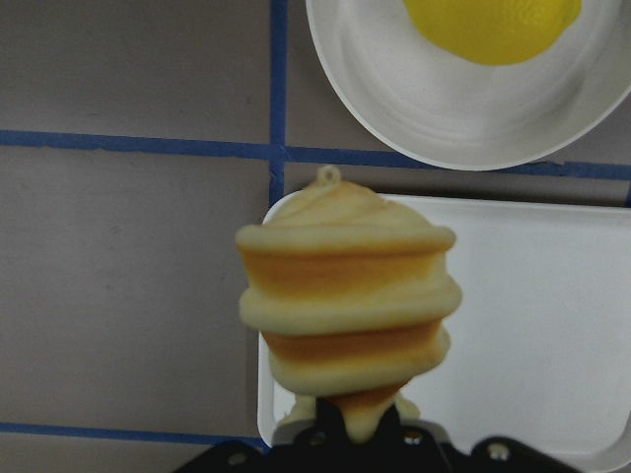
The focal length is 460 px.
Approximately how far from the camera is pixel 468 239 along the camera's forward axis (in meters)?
0.31

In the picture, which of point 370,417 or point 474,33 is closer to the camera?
point 370,417

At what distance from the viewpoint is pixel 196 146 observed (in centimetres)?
29.5

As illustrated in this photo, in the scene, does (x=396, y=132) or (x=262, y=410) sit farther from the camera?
(x=262, y=410)

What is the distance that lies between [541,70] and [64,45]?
0.946 ft

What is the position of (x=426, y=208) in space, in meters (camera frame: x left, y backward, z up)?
(-0.070, -0.303, 0.017)

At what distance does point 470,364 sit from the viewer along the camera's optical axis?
0.34m

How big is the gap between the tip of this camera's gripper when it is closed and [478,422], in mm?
248

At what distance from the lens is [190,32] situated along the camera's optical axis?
272mm

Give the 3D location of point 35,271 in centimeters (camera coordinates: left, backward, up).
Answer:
(20.6, -32.7, -2.7)

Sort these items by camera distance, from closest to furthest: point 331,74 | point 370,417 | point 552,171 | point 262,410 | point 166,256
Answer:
1. point 370,417
2. point 331,74
3. point 552,171
4. point 166,256
5. point 262,410

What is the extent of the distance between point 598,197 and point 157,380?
13.68 inches

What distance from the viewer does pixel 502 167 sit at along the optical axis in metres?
0.27

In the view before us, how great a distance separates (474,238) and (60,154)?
282 mm

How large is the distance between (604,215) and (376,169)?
0.16 m

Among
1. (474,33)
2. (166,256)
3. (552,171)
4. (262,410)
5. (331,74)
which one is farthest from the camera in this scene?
(262,410)

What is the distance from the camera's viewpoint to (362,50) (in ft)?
0.88

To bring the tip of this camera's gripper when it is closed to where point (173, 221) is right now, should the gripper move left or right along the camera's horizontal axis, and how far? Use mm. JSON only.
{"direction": "left", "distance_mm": 113}

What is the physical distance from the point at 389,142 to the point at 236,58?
4.21 inches

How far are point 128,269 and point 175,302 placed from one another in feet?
0.13

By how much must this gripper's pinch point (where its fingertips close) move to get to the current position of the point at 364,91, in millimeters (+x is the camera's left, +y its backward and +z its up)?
(-14, -109, 144)

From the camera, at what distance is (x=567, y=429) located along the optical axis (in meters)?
0.36

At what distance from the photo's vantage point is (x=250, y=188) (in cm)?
30.4

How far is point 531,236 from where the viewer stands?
31.0 cm

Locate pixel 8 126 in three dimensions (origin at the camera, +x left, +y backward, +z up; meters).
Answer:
(0.202, -0.292, 0.069)

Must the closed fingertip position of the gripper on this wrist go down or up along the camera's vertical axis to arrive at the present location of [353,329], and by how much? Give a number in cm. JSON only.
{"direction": "up", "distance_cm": 3.7}

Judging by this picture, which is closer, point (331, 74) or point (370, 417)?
point (370, 417)
